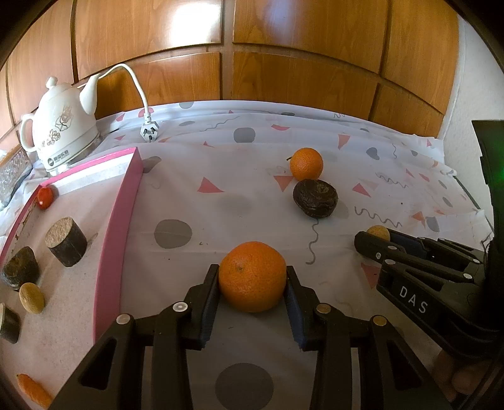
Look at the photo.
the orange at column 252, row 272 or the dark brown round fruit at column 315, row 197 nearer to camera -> orange
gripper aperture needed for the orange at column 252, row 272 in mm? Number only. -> 37
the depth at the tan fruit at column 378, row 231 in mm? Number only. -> 137
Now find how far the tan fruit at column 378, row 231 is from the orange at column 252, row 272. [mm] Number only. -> 116
